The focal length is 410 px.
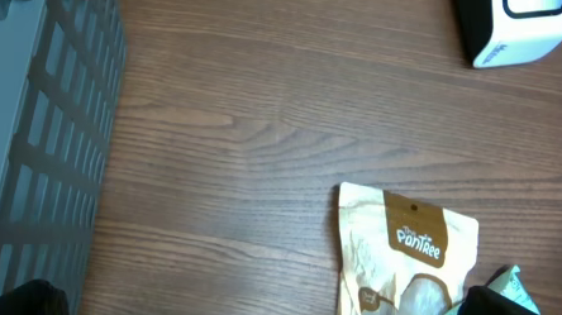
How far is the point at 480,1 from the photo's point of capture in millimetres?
430

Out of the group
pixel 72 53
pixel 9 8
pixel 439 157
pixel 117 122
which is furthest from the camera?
pixel 439 157

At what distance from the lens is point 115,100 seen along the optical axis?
1.242 feet

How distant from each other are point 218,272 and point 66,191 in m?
0.175

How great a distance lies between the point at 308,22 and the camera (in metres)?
0.451

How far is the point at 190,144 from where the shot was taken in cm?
40.5

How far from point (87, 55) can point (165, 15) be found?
0.622 ft

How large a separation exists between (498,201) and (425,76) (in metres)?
0.153

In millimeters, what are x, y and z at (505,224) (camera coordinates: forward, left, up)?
(437, -233, -70)

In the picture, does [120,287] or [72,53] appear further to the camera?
[120,287]

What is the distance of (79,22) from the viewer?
23.2cm

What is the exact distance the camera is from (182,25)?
0.430 metres

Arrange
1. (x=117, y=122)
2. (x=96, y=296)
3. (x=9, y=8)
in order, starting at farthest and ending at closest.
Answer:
(x=117, y=122) > (x=96, y=296) > (x=9, y=8)

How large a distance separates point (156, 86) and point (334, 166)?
199mm

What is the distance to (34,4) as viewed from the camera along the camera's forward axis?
0.161m

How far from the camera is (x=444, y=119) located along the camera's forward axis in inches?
17.78

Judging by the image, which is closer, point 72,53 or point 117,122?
point 72,53

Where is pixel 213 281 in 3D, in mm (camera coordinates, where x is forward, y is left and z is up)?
(383, 64, -117)

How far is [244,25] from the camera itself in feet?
1.444

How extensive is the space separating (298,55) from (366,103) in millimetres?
89

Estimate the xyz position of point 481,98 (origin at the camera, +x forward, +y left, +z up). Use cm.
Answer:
(46.3, -22.0, 6.5)

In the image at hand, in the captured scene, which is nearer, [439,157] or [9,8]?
[9,8]

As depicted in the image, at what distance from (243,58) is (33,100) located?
0.274 m
